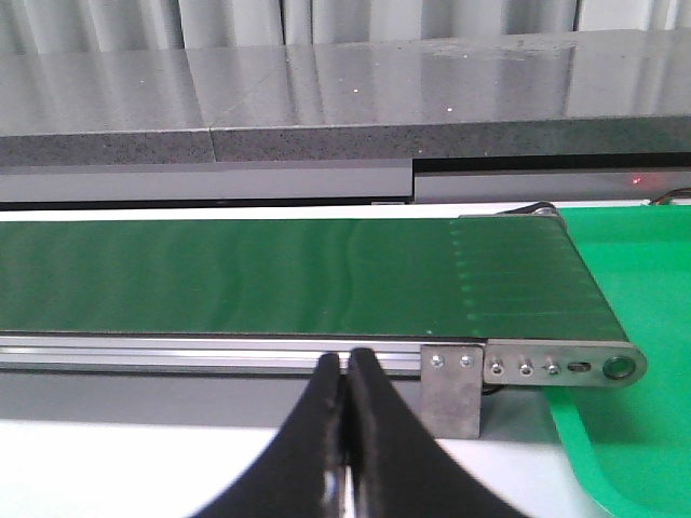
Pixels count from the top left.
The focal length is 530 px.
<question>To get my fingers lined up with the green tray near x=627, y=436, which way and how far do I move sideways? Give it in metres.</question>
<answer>0.159 metres right, more or less.</answer>
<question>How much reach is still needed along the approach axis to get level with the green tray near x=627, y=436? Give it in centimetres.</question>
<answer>I'd say 14.4 centimetres.</answer>
